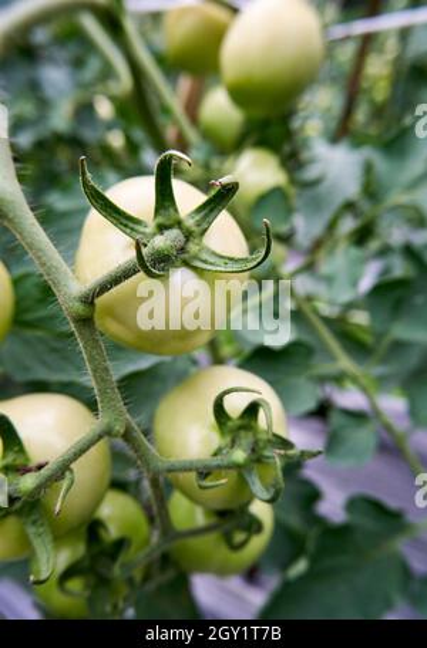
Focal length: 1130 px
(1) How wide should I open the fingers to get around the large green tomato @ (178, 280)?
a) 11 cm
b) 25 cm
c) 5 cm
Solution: c) 5 cm
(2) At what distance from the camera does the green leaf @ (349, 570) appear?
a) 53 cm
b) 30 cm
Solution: a) 53 cm
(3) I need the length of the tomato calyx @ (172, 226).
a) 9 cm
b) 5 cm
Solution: b) 5 cm
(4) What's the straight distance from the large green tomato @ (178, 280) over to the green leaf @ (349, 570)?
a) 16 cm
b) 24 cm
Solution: b) 24 cm
